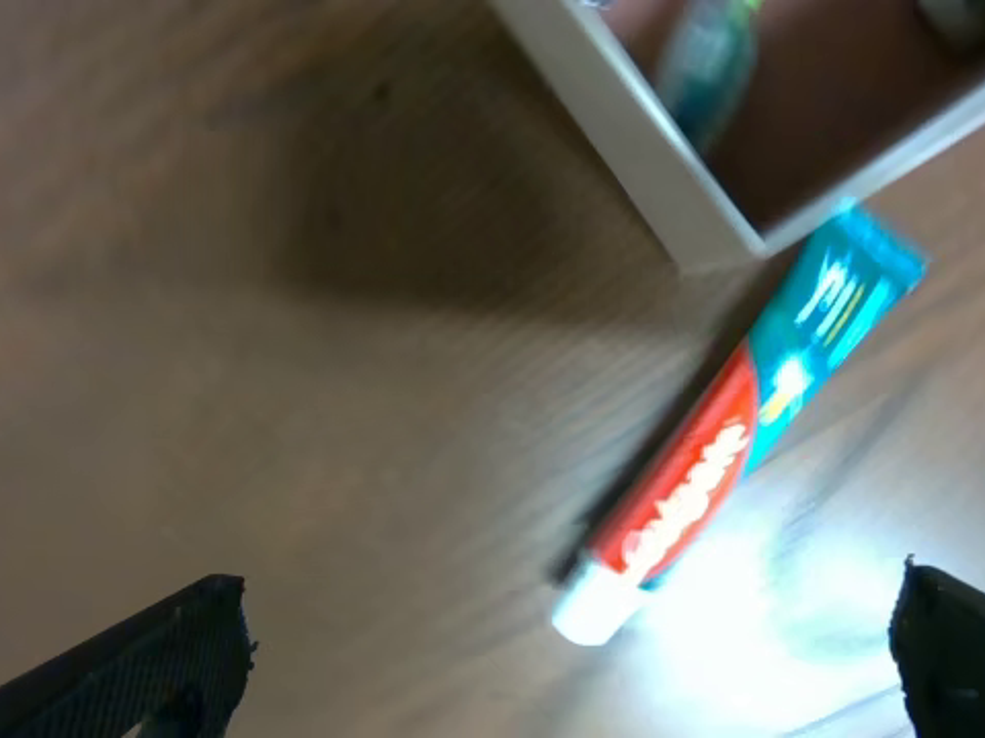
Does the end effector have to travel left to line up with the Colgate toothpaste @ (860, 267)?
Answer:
No
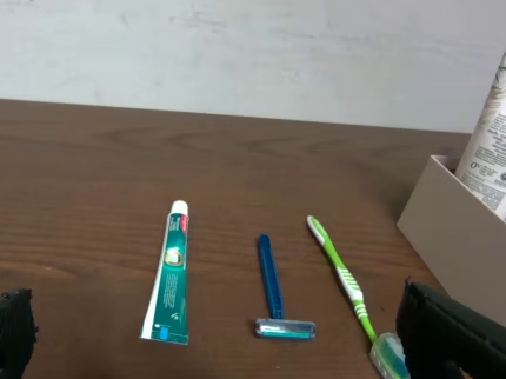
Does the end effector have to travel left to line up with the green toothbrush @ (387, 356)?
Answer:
No
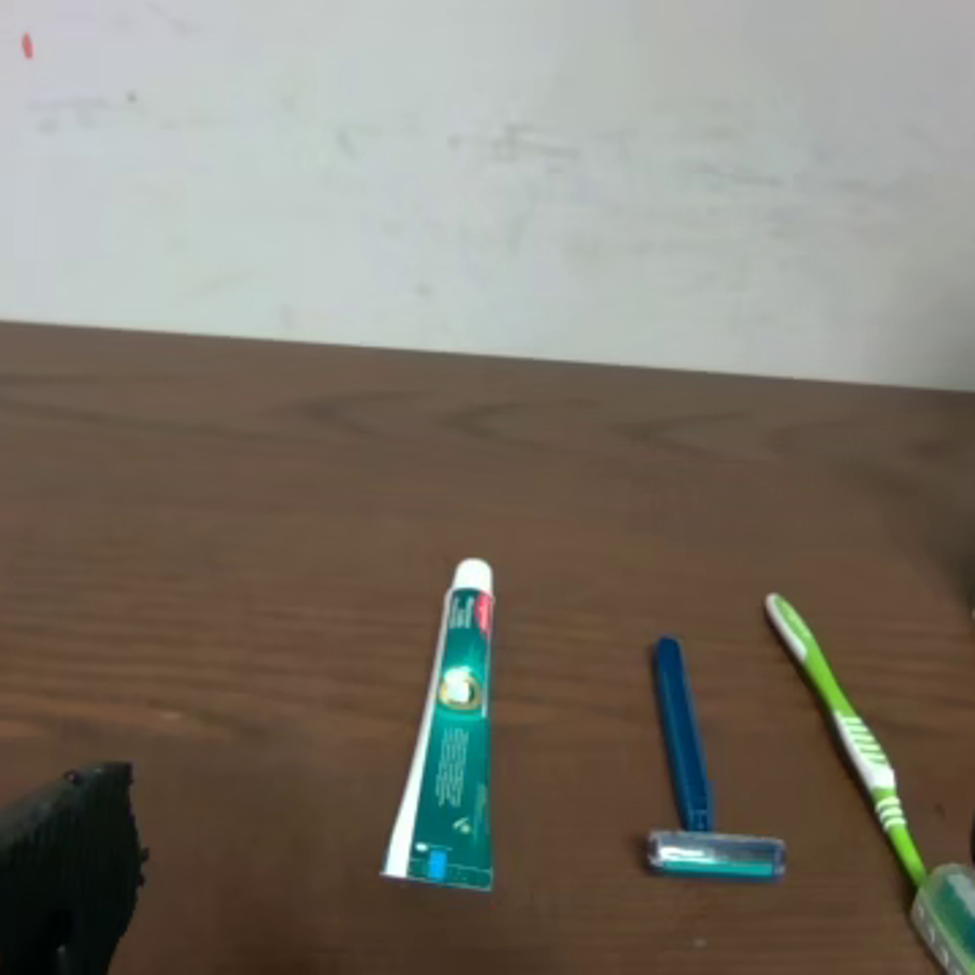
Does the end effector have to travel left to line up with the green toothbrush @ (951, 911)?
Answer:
No
